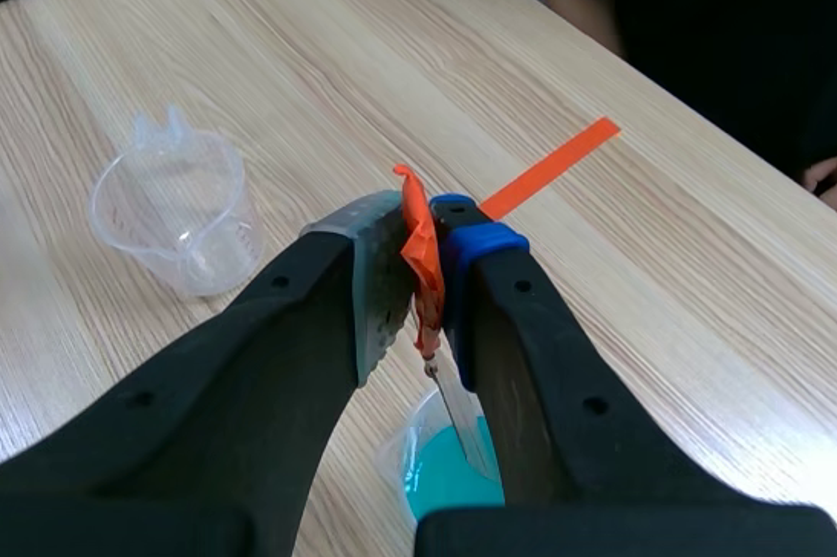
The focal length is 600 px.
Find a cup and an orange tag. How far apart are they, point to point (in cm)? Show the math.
Cup: at (178, 204), depth ≈ 46.9 cm
Orange tag: at (420, 248), depth ≈ 11.0 cm
Gap in the image plane ≈ 22.6 cm
Depth gap = 46.9 - 11.0 = 35.9 cm
Straight-line distance = sqrt(gap in the image plane^2 + depth gap^2) = sqrt(22.6^2 + 35.9^2) = 42.4 cm
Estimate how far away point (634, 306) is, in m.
0.421
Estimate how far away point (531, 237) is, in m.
0.452
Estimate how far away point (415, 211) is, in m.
0.117
